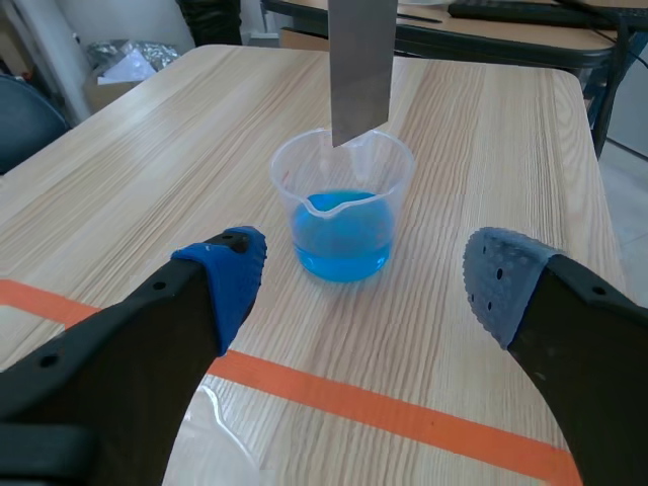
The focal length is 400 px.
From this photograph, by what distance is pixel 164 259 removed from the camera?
0.33 m

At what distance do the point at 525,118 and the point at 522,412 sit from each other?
368 millimetres

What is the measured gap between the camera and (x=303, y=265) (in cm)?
31.3

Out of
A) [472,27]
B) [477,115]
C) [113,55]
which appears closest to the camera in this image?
[477,115]

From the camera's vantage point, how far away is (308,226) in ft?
0.86

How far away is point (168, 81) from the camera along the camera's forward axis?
59.4 cm

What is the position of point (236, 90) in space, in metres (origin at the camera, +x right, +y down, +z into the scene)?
(-0.128, -0.224, 0.557)

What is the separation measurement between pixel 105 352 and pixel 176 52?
7.944ft

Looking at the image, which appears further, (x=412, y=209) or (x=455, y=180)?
(x=455, y=180)

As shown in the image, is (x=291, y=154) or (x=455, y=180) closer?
(x=291, y=154)

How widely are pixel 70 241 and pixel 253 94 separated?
1.027 ft

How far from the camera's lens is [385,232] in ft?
0.90

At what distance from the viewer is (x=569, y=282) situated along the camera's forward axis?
87 mm

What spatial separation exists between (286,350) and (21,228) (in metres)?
0.29

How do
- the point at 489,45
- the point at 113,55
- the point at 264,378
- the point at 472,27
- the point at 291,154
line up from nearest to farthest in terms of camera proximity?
the point at 264,378
the point at 291,154
the point at 489,45
the point at 472,27
the point at 113,55

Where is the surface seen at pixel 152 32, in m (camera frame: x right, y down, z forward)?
(-0.930, -1.157, 2.095)

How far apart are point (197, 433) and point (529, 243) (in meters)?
0.21

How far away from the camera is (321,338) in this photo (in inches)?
10.53

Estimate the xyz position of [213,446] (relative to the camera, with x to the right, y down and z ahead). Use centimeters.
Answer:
(-6.4, 10.9, 22.1)

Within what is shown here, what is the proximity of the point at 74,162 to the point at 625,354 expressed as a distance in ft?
1.68

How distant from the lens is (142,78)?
1.90 metres

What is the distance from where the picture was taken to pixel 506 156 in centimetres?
41.2

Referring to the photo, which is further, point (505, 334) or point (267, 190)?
point (267, 190)
